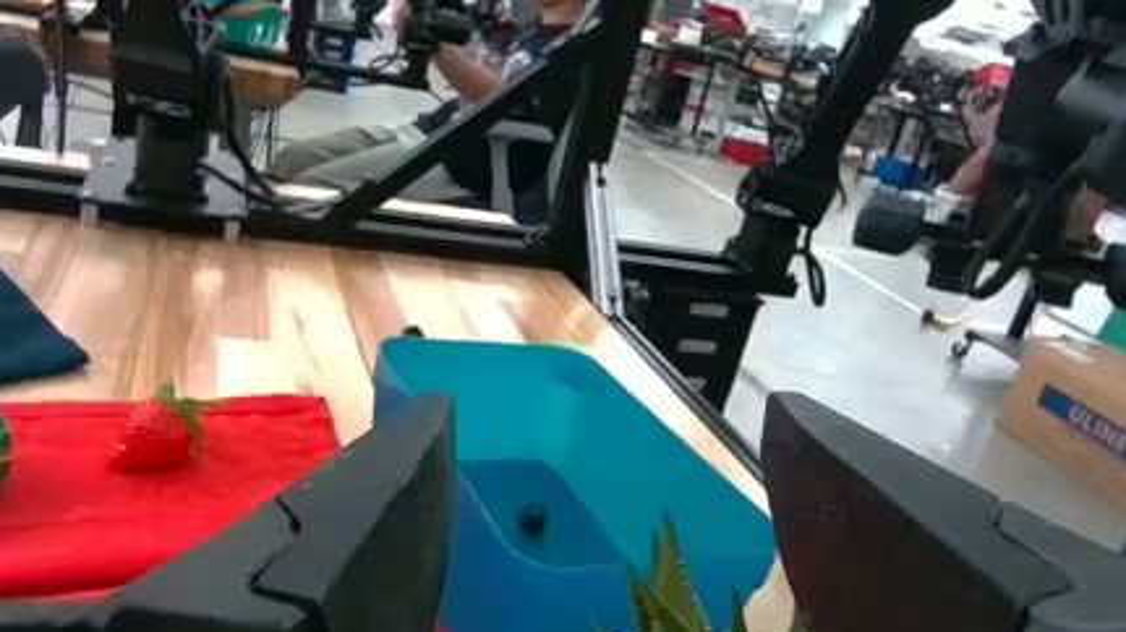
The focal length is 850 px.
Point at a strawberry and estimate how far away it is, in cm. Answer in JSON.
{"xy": [158, 442], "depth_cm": 39.5}
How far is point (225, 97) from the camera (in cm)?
69.2
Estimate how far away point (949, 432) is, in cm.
308.7
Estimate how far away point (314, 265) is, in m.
0.709
